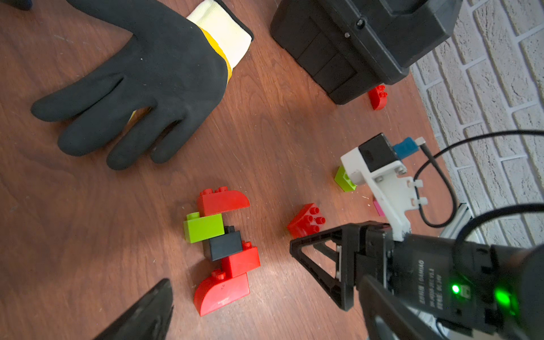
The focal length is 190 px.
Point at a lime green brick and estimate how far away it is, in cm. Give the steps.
Location: (203, 228)
Edge pixels: (184, 229), (222, 222)
Size in the image = sqrt((222 - 184)^2 + (229 - 222)^2) = 39 px
True size: about 3.4 cm
Distance from the camera = focal length * true size / size in the image = 190 * 3.4 / 39 = 16.6 cm
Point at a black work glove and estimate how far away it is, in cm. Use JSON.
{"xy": [169, 72], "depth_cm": 20.7}
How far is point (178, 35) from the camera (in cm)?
21.1
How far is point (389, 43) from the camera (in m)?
0.254
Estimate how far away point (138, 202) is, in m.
0.180
